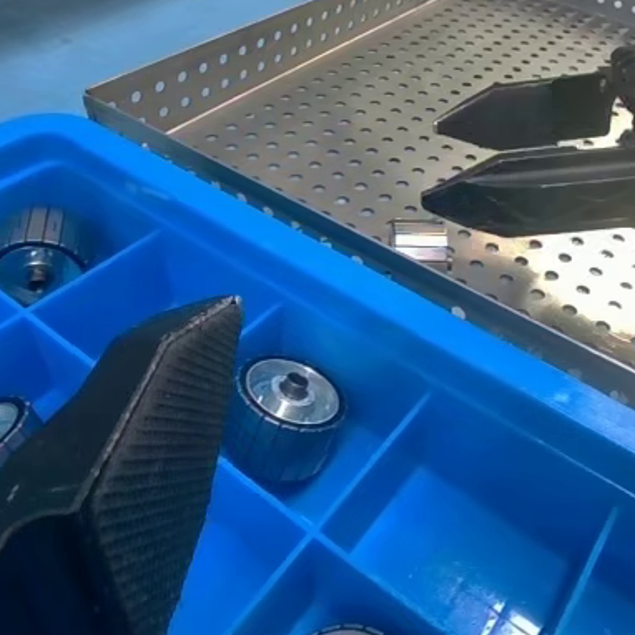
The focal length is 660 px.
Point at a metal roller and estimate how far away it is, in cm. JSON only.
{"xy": [286, 419], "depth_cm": 18.9}
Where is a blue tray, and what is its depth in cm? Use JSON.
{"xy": [494, 511], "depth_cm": 19.4}
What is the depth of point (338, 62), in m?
0.439
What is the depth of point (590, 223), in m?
0.226
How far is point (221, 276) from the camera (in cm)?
22.1
